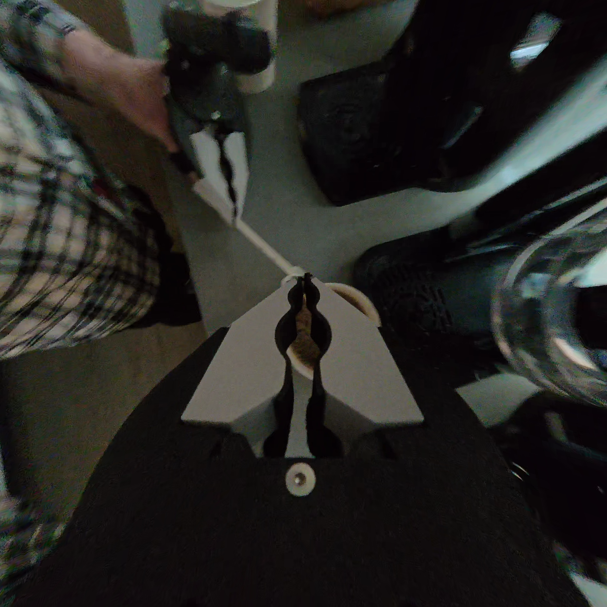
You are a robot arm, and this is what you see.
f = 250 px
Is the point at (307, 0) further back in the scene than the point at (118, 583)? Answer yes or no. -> Yes
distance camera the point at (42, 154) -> 0.224 meters
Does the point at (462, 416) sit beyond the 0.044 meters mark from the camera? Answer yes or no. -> Yes
